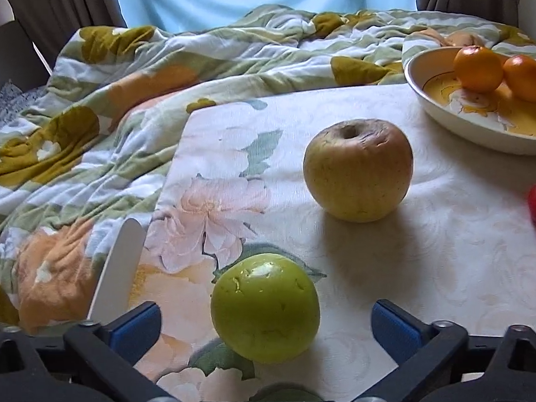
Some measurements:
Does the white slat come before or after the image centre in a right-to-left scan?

After.

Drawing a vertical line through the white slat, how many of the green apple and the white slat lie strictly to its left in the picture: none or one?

None.

